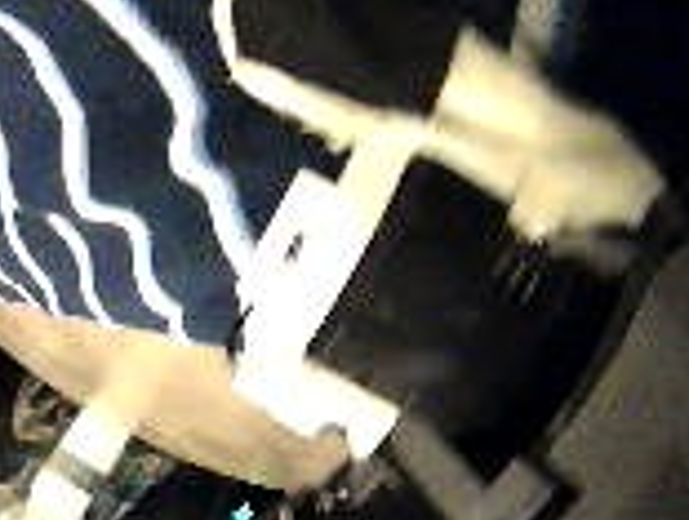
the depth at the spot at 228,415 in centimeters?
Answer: 17.0
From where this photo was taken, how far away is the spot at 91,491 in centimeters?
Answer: 34.8
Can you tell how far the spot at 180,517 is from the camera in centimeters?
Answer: 42.3
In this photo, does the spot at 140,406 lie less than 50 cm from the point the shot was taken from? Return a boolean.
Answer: True
